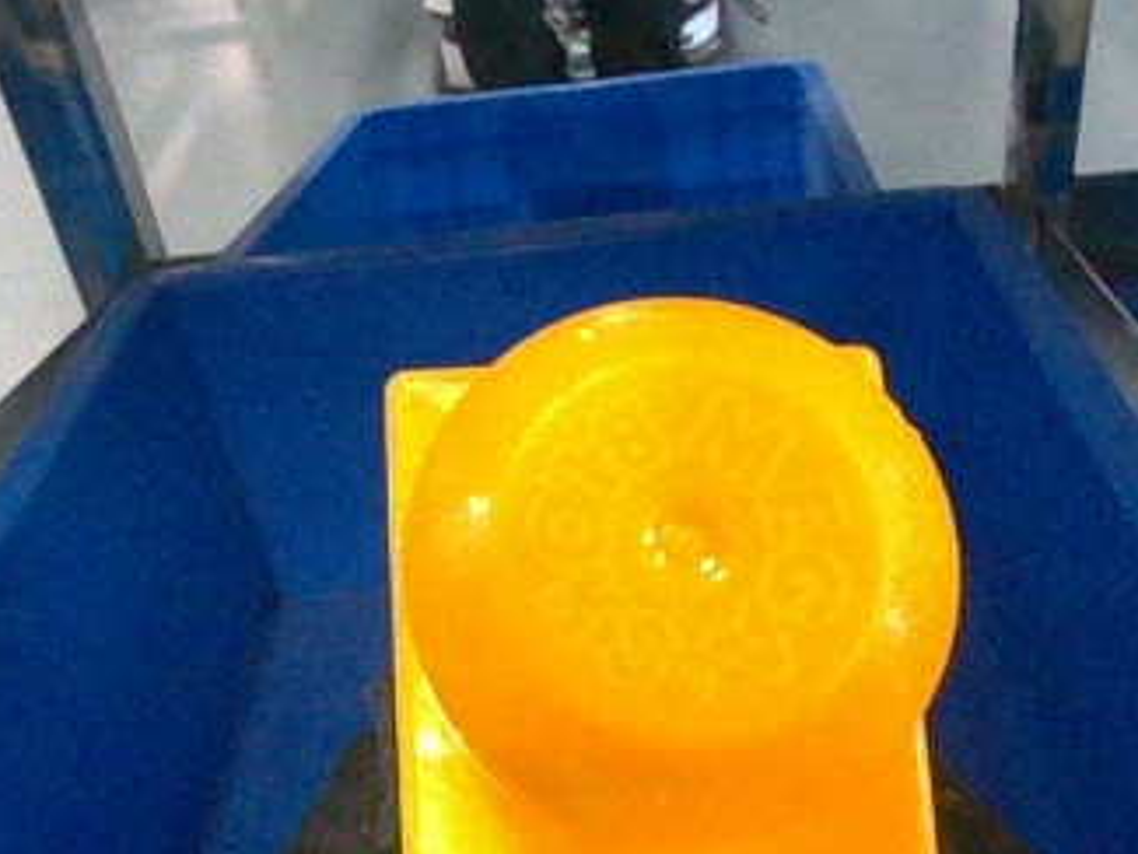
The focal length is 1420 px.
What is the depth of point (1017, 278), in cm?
49.2
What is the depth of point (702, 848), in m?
0.074
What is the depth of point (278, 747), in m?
0.601
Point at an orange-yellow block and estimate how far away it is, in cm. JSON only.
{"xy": [674, 547], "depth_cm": 6.7}
